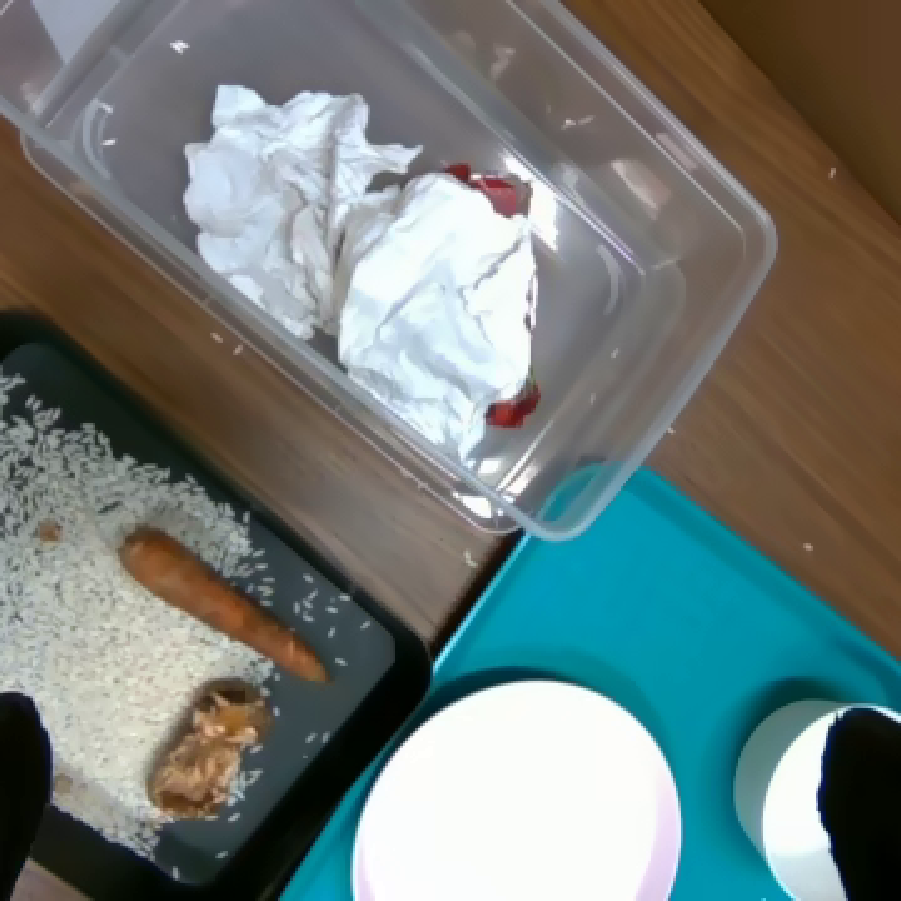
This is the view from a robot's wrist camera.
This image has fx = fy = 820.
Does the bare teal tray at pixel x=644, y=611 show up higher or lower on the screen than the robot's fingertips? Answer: higher
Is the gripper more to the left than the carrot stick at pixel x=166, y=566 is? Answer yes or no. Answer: no
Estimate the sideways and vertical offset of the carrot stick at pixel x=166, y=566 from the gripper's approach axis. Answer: left: 0.129 meters, then down: 0.144 meters
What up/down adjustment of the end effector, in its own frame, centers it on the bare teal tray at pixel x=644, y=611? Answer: down: 0.218 meters
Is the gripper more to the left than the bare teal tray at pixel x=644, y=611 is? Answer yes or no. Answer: yes
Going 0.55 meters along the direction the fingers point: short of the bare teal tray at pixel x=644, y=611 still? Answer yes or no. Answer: no
